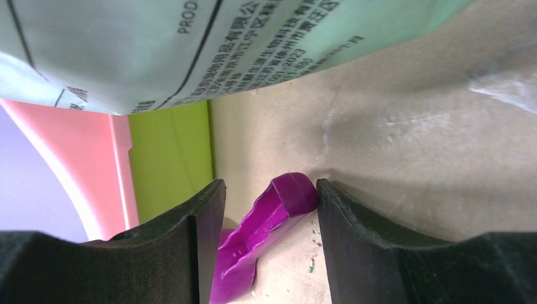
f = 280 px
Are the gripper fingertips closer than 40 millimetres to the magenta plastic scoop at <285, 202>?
yes
